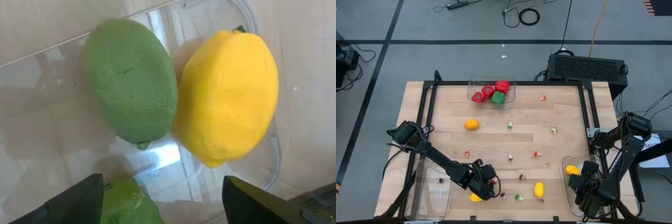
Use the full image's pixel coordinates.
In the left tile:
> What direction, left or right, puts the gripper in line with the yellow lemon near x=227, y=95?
right
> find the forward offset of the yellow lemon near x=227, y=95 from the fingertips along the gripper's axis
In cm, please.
2.2
